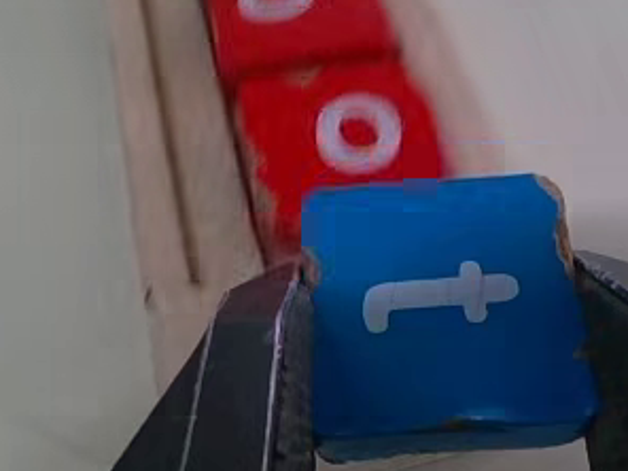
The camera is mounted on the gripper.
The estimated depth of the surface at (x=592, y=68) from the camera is 15 cm.
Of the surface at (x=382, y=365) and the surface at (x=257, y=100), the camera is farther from the surface at (x=257, y=100).
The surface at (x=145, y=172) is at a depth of 14 cm.
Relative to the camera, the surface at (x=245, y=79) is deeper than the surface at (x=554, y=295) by 5 cm.
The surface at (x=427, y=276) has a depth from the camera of 9 cm.
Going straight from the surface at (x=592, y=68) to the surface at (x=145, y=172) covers 8 cm.
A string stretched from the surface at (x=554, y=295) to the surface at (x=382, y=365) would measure 2 cm.
